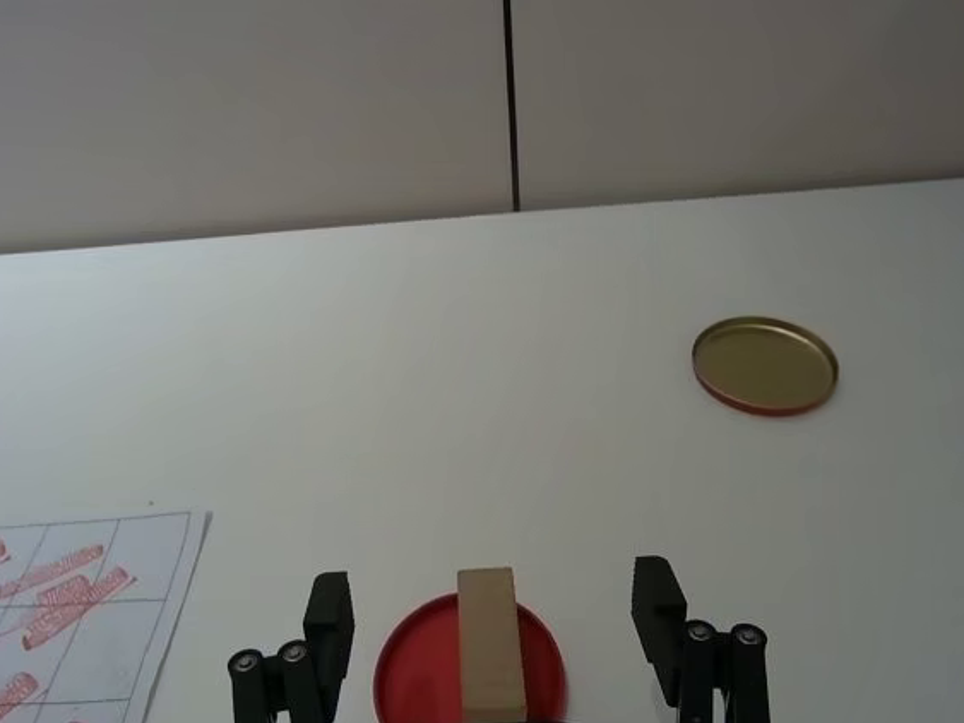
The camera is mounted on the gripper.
The gold-coloured round lid located at (764, 362) lies at a distance from the white table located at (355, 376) of about 19.6 cm.
Side to side, the width of the gold-coloured round lid is about 6.4 cm.
Measured from the camera, the white table is 33.8 cm away.
